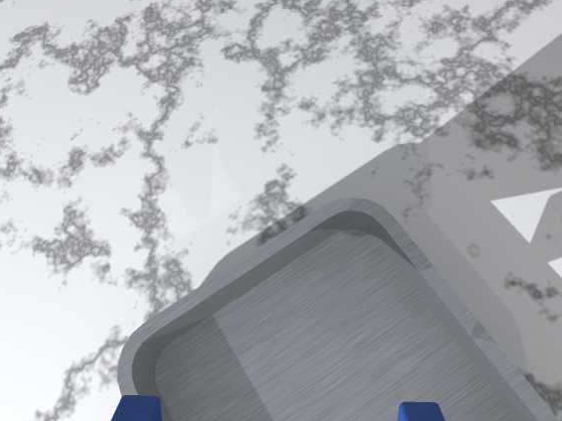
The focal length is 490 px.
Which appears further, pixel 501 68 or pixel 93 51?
pixel 93 51

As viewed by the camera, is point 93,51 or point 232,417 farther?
point 93,51

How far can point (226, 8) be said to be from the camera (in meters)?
0.255

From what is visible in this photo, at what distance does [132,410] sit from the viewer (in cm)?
11.8

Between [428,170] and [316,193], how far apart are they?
4.8 cm

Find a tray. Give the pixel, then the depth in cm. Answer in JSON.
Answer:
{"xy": [330, 350], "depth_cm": 18.2}

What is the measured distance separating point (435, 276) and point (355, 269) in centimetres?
3.5

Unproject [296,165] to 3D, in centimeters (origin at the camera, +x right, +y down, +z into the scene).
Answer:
(0.7, -2.0, 21.6)

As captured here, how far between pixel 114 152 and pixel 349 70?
11.8 cm

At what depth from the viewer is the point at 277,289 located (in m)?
0.194

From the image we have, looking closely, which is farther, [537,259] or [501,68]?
[501,68]

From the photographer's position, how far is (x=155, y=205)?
219mm

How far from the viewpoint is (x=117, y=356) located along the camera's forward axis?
0.643 ft

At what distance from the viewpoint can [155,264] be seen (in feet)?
0.683

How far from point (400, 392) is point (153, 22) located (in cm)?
21.7

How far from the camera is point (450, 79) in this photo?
22.1cm

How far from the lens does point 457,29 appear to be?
230 millimetres

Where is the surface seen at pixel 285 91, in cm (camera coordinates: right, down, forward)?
(0.2, -5.6, 23.1)
